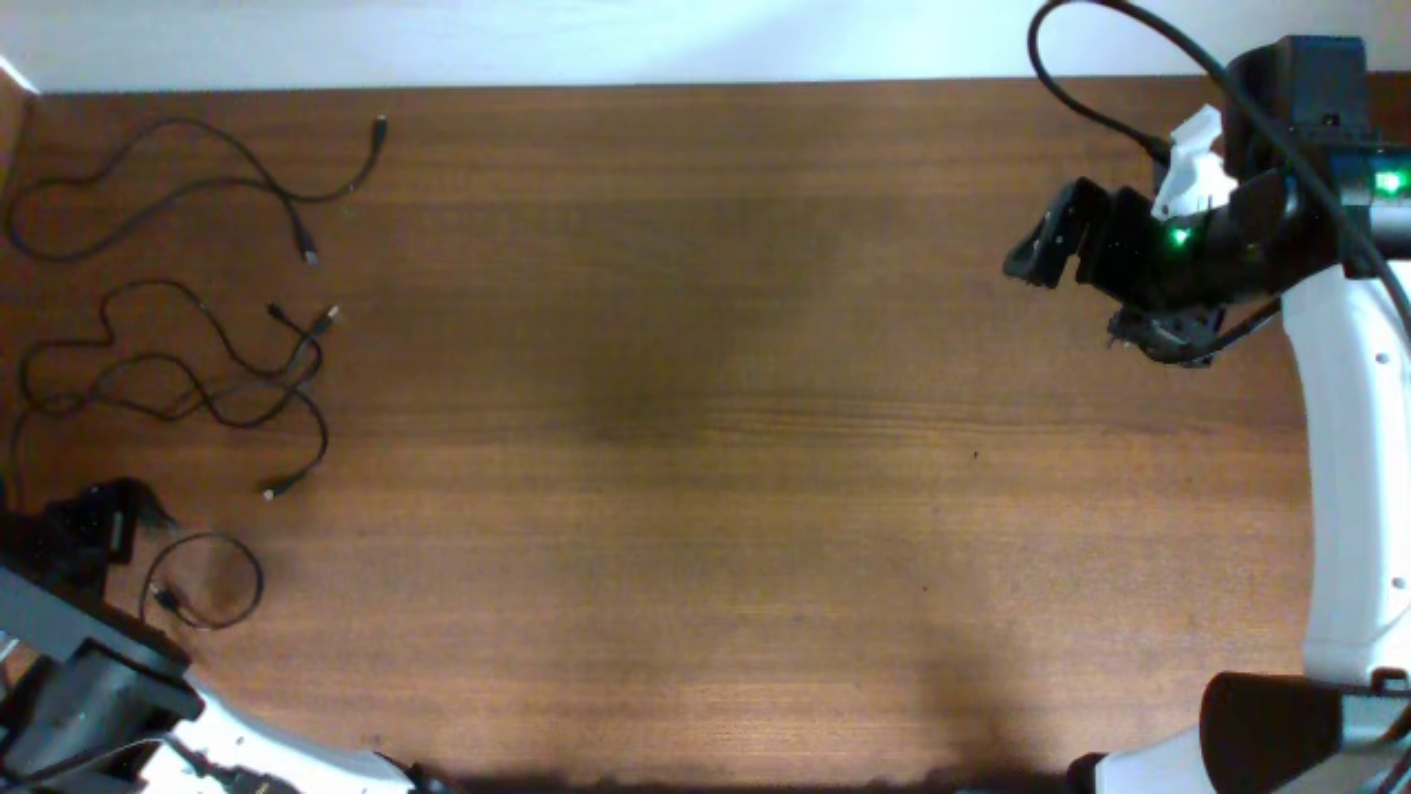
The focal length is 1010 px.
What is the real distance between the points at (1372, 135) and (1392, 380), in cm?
14.9
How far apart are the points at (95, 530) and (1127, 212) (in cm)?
77.4
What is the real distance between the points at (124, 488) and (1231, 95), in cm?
82.9
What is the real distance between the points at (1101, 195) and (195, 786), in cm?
62.8
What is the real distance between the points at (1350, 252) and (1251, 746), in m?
0.224
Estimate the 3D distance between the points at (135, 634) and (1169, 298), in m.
0.593
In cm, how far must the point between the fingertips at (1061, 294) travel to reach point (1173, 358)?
9.1
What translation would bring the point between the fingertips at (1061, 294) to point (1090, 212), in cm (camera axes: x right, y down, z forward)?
-1.2, -4.2, -8.4
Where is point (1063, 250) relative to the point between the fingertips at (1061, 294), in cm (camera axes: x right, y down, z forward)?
-3.0, -1.8, -8.9
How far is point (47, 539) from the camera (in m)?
0.728
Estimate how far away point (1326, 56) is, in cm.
50.0
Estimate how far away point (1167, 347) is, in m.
0.633
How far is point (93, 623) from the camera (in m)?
0.495
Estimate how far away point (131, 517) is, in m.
0.795
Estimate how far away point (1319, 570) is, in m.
0.448
